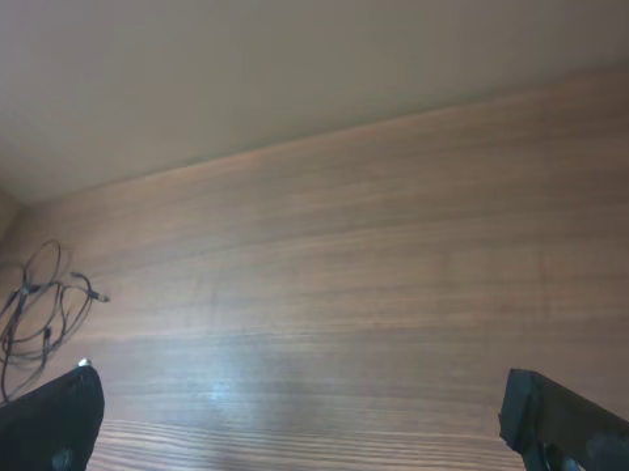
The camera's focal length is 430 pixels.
Question: which of the point at (173, 147) and the point at (454, 334) does the camera see from farther away
Answer: the point at (173, 147)

Question: The point at (395, 215) or the point at (374, 334), which one's closer?
Answer: the point at (374, 334)

Question: Which is further into the scene, the point at (278, 206) or the point at (194, 410)?
Answer: the point at (278, 206)

Question: Camera distance of the point at (74, 381)?
Answer: 8.3 centimeters

